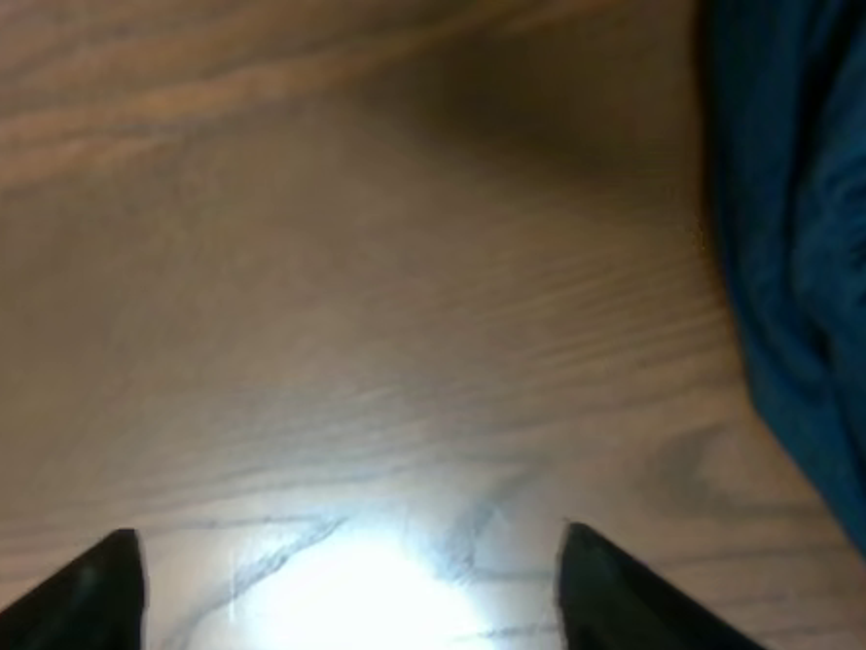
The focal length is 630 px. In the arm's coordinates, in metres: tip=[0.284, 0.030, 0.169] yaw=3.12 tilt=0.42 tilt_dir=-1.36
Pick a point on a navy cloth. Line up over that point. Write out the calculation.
Navy cloth: at (839, 76)
Spot straight below the gripper: (393, 420)
Offset right in the picture ~ 0.158 m
Offset up in the picture ~ 0.128 m
Picture right, in the arm's axes = (cos(yaw), sin(yaw)) = (cos(3.12), sin(3.12)) = (-1.000, 0.022)
Picture up, in the arm's axes = (-sin(yaw), cos(yaw)) = (-0.022, -1.000)
Move = offset right * picture right + offset up * picture up = 0.158 * (-1.000, 0.022) + 0.128 * (-0.022, -1.000) = (-0.161, -0.125) m
New position = tip + move = (0.284, 0.030) + (-0.161, -0.125) = (0.123, -0.095) m
Distance to move = sqrt((-0.161)**2 + (-0.125)**2) = 0.204 m
Lined up before moving (within 0.02 m)? 0.204 >= 0.02, so no
